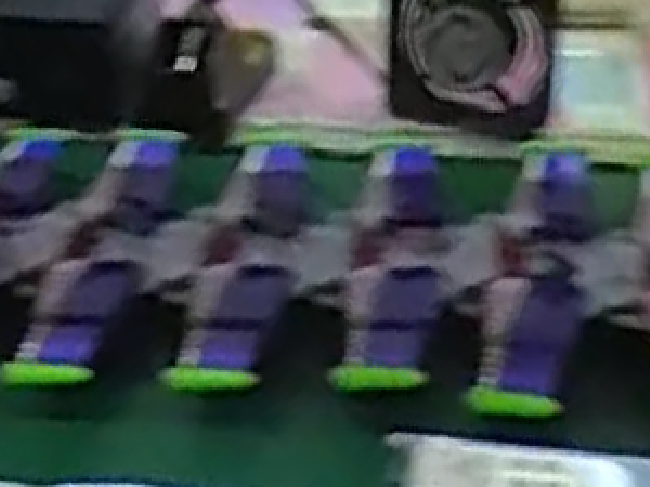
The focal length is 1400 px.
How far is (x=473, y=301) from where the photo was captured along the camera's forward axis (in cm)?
73.3

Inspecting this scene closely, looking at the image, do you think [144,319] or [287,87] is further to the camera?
[287,87]

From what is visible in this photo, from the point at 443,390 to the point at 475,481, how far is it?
0.273m

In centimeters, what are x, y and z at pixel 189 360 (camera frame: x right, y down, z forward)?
(-6.7, 5.8, 69.1)

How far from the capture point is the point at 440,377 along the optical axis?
684 mm

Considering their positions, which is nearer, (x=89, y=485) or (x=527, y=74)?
(x=89, y=485)

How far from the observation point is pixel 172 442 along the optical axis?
0.722 m

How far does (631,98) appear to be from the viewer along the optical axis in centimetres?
106.3

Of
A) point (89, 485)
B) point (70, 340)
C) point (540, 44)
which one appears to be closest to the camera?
point (89, 485)

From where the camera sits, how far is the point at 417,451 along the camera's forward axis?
0.424m

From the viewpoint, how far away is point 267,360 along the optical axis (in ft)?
2.319

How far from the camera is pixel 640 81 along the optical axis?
107.6 centimetres

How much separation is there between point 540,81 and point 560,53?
2.7 cm

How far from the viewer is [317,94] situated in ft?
3.427

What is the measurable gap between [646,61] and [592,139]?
0.207 m

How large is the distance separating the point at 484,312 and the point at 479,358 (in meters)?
0.033

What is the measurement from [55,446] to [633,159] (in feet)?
1.373

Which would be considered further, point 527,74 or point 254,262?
point 527,74

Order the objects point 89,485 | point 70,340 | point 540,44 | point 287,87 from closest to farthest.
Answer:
point 89,485 < point 70,340 < point 540,44 < point 287,87

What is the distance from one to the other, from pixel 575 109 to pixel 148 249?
13.27 inches

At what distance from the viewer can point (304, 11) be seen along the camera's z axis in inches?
46.64

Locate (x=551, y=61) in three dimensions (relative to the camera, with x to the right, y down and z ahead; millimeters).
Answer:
(152, -122, 942)

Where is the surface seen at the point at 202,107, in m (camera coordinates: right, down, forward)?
(-0.084, -0.093, 0.958)
